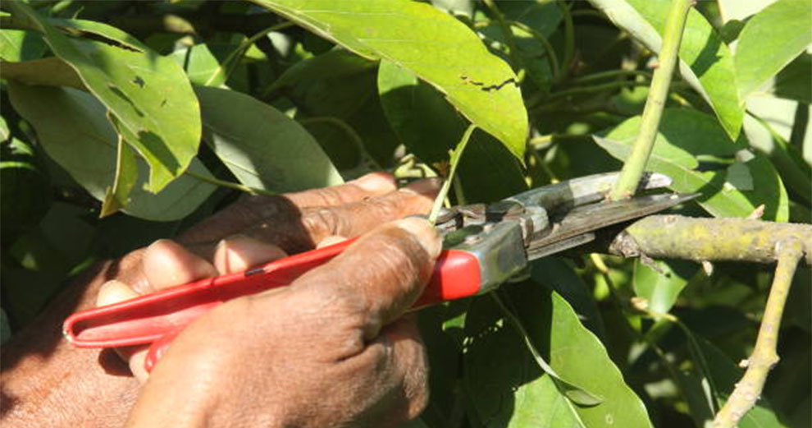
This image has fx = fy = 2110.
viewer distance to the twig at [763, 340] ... 63.9 centimetres.
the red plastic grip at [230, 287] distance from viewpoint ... 69.5 centimetres.
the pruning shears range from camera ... 68.7 centimetres.
